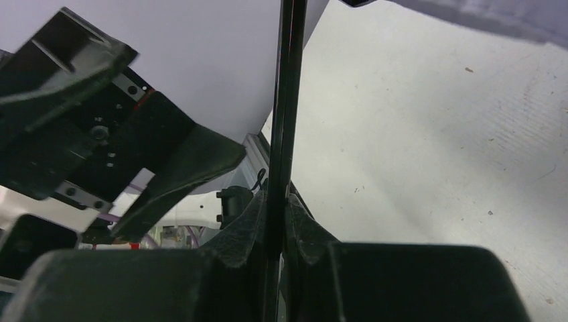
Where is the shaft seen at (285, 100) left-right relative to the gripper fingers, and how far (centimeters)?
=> right by 0.4 centimeters
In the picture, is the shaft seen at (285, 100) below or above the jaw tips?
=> above
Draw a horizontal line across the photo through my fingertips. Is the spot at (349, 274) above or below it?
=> below
